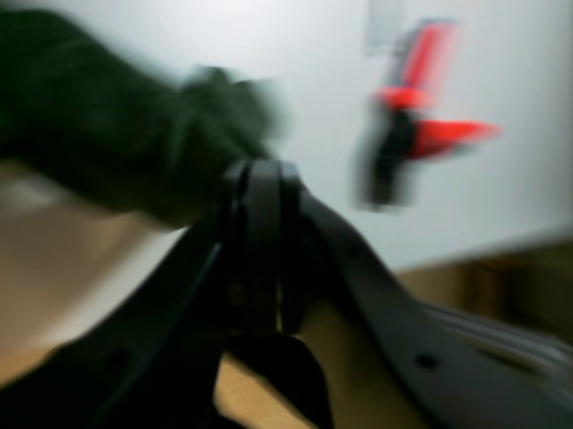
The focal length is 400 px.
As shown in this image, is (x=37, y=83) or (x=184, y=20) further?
(x=184, y=20)

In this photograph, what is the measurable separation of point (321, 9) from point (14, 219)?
258 millimetres

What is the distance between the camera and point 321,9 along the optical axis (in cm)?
31.0

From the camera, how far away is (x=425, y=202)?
1.370ft

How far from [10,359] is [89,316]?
4.1cm

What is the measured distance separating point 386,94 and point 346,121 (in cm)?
6.1

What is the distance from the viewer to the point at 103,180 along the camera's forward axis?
182 mm

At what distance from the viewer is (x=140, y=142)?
0.579 ft

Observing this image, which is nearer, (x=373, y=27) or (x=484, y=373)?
(x=484, y=373)

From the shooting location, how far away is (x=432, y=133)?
1.228ft

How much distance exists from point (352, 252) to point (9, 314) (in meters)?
0.190

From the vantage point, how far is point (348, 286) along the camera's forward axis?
73mm

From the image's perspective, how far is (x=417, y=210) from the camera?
0.410 meters

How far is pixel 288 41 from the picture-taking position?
0.291 metres

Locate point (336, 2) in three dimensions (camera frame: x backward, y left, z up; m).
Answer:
(-0.321, -0.040, 0.171)

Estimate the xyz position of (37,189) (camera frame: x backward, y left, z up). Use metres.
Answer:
(-0.194, 0.124, 0.013)

